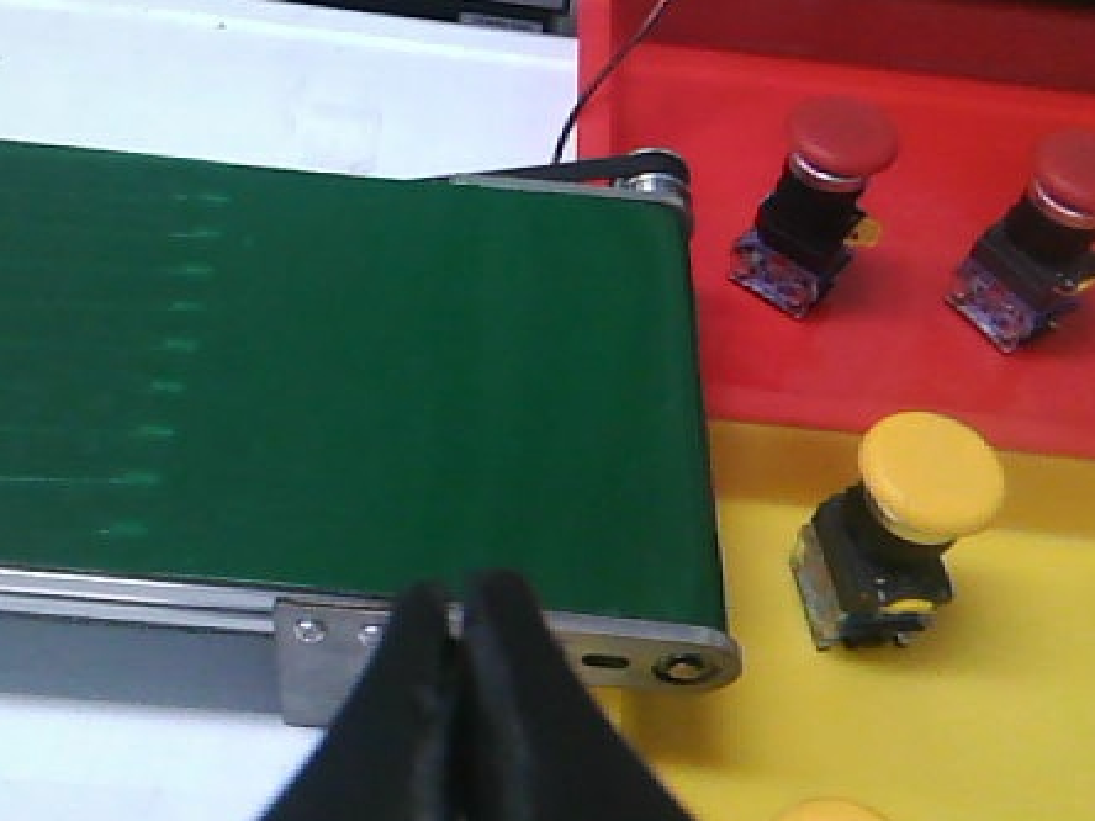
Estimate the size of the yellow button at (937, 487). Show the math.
Physical size ≈ 3.6 cm
Opposite edges: (903, 412), (960, 535)
Size in pixels = sqrt((960 - 903)^2 + (535 - 412)^2) = 136 px
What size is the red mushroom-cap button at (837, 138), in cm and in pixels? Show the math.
Physical size ≈ 3.5 cm
Opposite edges: (792, 138), (896, 138)
Size in pixels = 896 - 792 = 104 px
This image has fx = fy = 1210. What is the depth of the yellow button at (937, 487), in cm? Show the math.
Distance = focal length * physical size / size in pixels = 1210 * 3.6 / 136 = 32.0 cm
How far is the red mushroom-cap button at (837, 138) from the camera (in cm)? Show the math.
Distance = focal length * physical size / size in pixels = 1210 * 3.5 / 104 = 40.7 cm
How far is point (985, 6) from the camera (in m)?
0.530
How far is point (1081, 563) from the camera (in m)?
0.394
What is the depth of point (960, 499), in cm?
31.5
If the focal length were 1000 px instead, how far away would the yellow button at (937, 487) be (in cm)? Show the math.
Distance = focal length * physical size / size in pixels = 1000 * 3.6 / 136 = 26.5 cm
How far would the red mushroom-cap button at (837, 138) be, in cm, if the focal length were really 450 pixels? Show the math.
Distance = focal length * physical size / size in pixels = 450 * 3.5 / 104 = 15.1 cm
